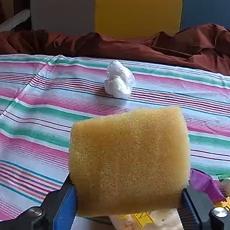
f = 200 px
What would you say the width of the crumpled white tissue at (118, 78) is? (Unit: metres) Roughly is fine. approximately 0.04 meters
Which one is deeper in the image, the purple wrapper at (204, 183) or the yellow sponge at (127, 159)? the purple wrapper
Kindly provide the distance between the purple wrapper at (204, 183) and the yellow sponge at (127, 159). (Unit: metres) Roughly is fine. approximately 0.10 meters
